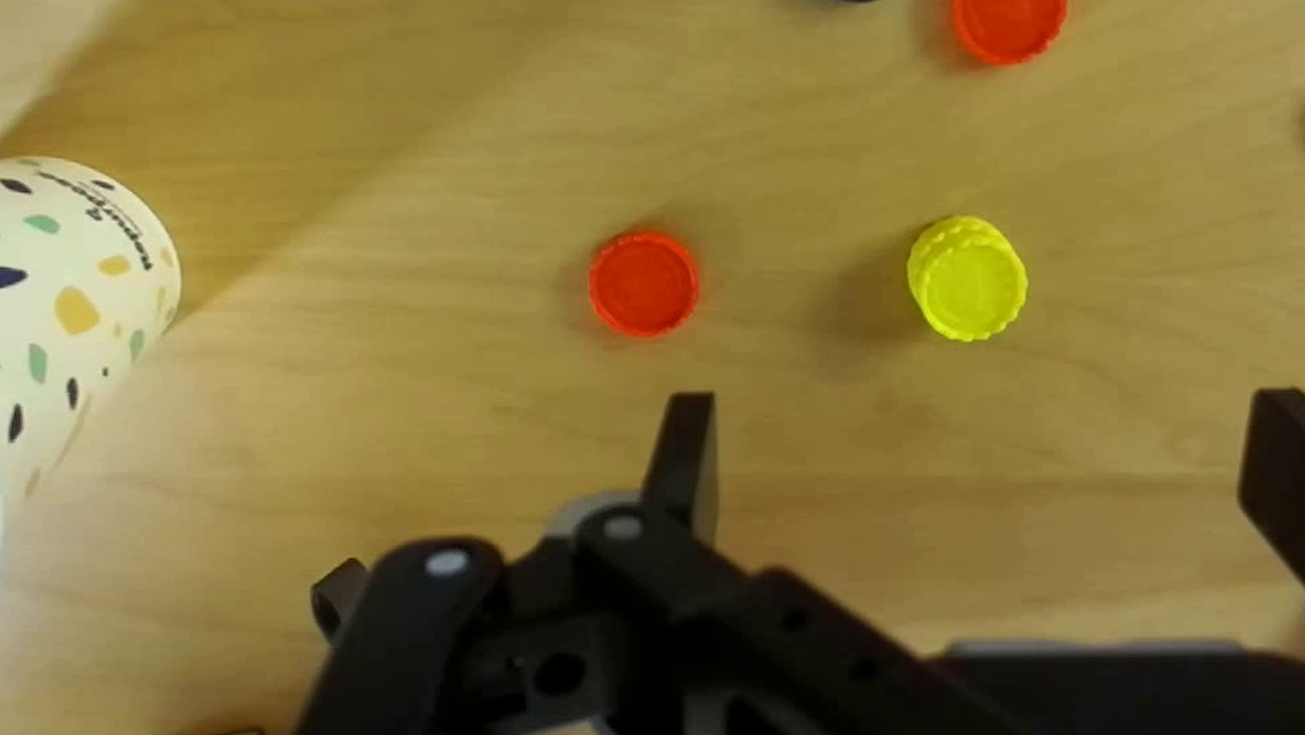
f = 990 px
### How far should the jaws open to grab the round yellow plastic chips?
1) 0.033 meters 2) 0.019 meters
1

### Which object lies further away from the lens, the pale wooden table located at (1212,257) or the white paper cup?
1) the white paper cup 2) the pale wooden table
2

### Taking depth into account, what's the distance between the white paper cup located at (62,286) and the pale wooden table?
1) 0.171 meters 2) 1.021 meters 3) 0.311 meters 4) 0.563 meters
3

